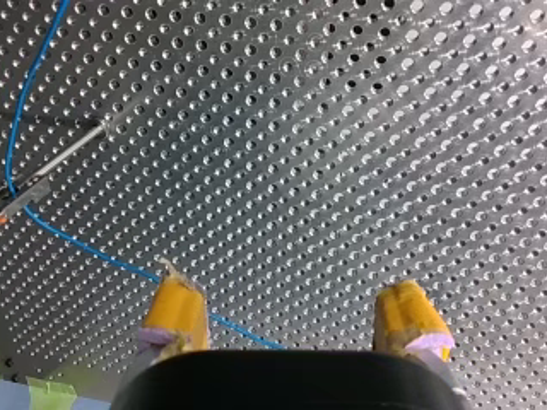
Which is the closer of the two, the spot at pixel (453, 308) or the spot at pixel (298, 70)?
The spot at pixel (298, 70)
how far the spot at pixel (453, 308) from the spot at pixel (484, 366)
~81 millimeters
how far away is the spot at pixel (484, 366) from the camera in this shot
~514 millimeters
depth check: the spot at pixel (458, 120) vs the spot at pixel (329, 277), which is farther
The spot at pixel (329, 277)
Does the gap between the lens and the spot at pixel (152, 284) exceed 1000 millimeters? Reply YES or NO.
NO
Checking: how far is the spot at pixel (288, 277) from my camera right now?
~513 millimeters
